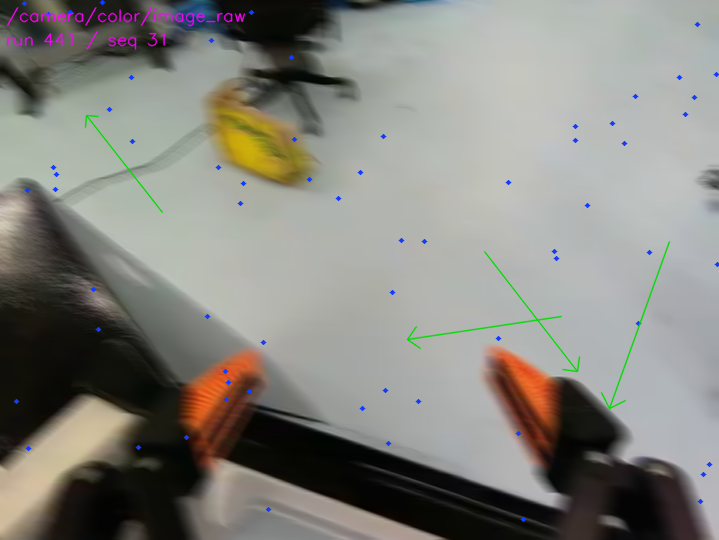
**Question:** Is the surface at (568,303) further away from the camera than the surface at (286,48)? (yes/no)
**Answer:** No

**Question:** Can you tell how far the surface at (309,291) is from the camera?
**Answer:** Approx. 1.21m

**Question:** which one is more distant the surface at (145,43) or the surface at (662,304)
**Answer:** The surface at (145,43)

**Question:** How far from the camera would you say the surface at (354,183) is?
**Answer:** Approx. 1.51m

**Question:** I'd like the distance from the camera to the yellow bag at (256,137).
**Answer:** Approx. 1.39m

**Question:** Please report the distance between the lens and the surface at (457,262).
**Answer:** Approx. 1.24m

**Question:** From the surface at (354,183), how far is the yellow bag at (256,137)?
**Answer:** Approx. 0.48m

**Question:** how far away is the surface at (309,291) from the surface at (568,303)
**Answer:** Approx. 1.04m

